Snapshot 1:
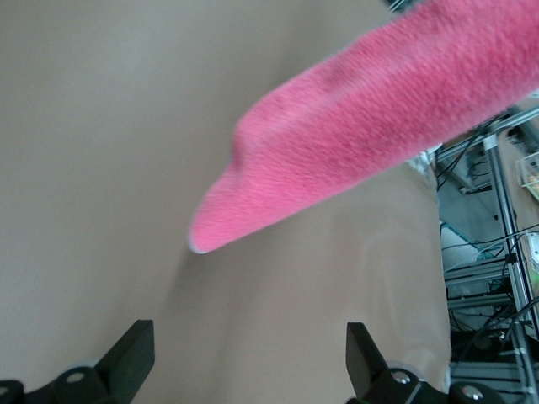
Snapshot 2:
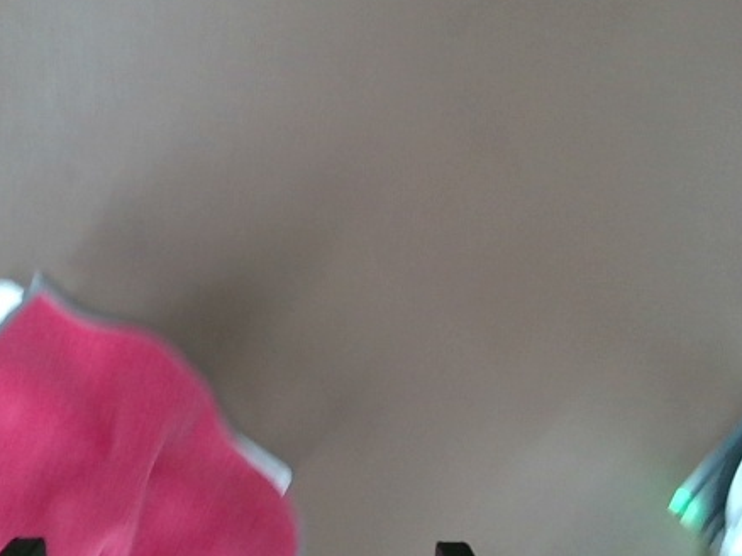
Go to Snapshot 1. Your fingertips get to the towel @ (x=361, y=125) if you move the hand 6.3 cm right, 10.7 cm up and 3.9 cm forward.
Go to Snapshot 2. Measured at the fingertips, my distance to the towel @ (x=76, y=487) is 15.8 cm.
